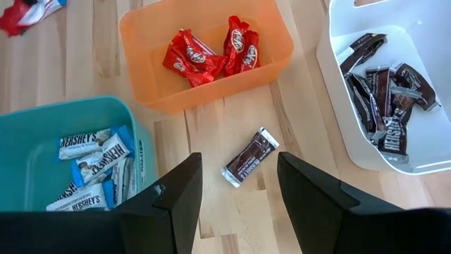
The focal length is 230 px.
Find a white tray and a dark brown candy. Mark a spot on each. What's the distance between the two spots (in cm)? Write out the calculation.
White tray: at (331, 63), depth ≈ 25.8 cm
Dark brown candy: at (250, 156), depth ≈ 27.4 cm
Gap in the image plane ≈ 14.0 cm
Depth gap = 27.4 - 25.8 = 1.6 cm
Straight-line distance = √(gap in the image plane² + depth gap²) = √(14.0² + 1.6²) = 14.1 cm
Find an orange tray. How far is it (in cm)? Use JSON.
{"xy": [145, 32], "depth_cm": 30.6}
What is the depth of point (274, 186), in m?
0.28
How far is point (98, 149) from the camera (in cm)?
29.1
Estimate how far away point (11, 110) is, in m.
0.34
